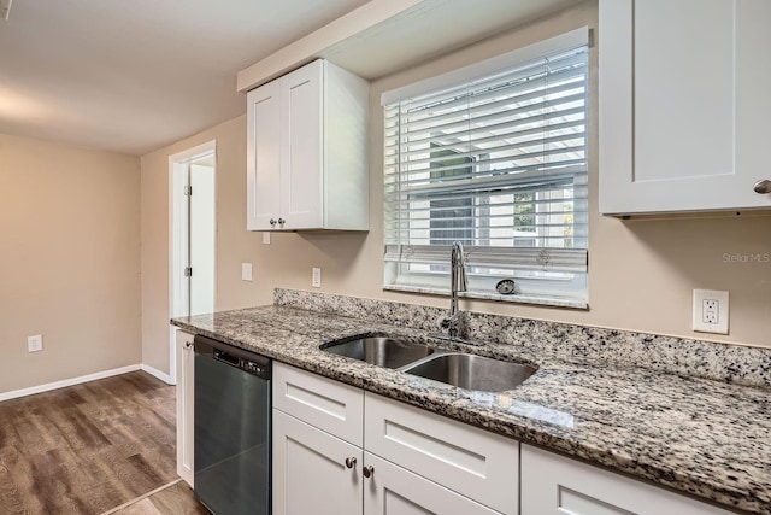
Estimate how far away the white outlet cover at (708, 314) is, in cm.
115.9
